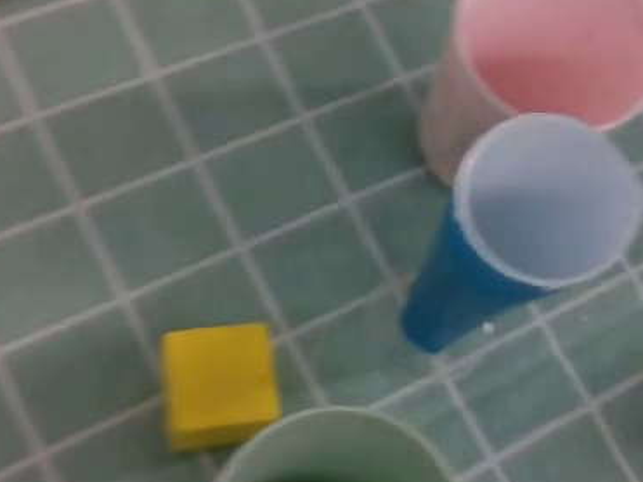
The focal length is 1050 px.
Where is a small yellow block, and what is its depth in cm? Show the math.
Pixel: (222, 390)
Edges: (216, 328), (226, 444)
Span in pixels = sqrt((226 - 216)^2 + (444 - 328)^2) = 116 px
Actual span ≈ 4.2 cm
Depth = focal length * actual span / span in pixels = 1050 * 4.2 / 116 = 38.0 cm
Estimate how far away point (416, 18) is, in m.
0.485
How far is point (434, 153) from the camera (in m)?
0.442
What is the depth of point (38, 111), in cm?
42.5
